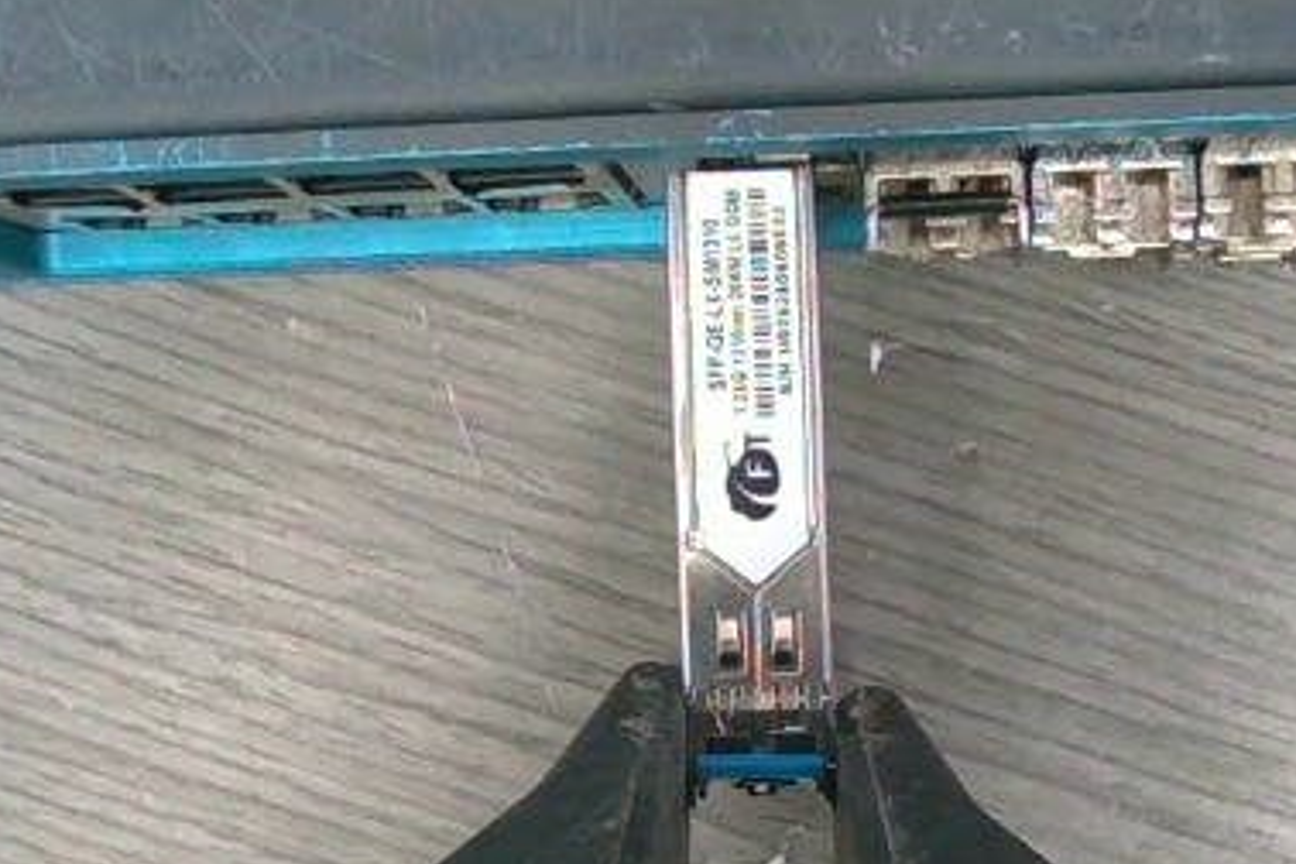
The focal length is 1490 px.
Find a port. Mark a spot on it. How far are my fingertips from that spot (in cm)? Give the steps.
Where the fingertips would meet: pixel (763, 720), depth ≈ 14.9 cm
Port: pixel (948, 193), depth ≈ 12.5 cm
Ahead = object depth - fingertip depth = 12.5 - 14.9 = -2.4 cm
Right of the fingertips ≈ 1.6 cm
Down from the fingertips ≈ -4.7 cm
Distance = √(ahead² + right² + down²) = √((-2.4)² + 1.6² + (-4.7)²) = 5.5 cm
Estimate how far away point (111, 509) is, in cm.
16.5
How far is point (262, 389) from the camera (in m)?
0.16
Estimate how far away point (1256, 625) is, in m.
0.16
